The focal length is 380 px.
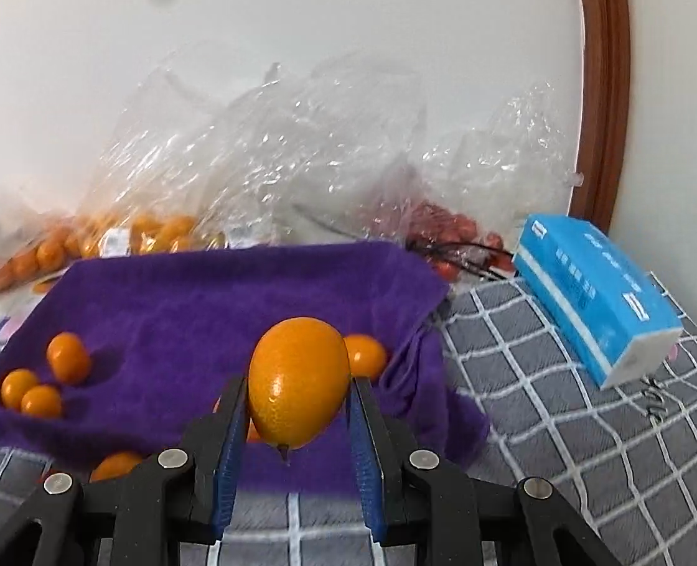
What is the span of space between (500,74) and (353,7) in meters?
0.21

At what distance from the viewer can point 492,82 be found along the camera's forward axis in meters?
0.43

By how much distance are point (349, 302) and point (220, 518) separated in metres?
0.26

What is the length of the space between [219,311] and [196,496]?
10.26 inches

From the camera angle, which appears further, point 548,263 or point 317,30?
point 317,30

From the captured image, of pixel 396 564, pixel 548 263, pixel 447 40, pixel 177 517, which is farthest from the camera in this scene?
pixel 447 40

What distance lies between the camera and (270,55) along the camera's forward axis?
388mm

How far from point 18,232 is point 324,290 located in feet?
1.21

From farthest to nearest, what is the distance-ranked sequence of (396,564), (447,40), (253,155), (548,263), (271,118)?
(447,40) → (253,155) → (271,118) → (548,263) → (396,564)

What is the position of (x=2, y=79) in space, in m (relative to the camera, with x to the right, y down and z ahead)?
(-0.480, -0.302, 0.318)

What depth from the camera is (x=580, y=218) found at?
0.51 m

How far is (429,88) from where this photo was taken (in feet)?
1.40

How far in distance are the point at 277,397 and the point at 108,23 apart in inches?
19.70

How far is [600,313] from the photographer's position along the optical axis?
23.0 cm

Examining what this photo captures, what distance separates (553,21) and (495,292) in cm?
40.8

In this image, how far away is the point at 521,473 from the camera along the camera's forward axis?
18.3 cm

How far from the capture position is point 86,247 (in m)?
0.39

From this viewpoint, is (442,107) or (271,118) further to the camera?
(442,107)

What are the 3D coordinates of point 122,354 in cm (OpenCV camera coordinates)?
(-17.9, 5.8, 26.4)

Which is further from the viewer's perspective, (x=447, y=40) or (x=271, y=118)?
(x=447, y=40)

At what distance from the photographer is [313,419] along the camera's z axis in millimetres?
101

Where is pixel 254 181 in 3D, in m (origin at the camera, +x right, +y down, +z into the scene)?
(-0.089, -0.098, 0.353)

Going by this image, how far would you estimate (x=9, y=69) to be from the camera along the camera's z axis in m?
0.31
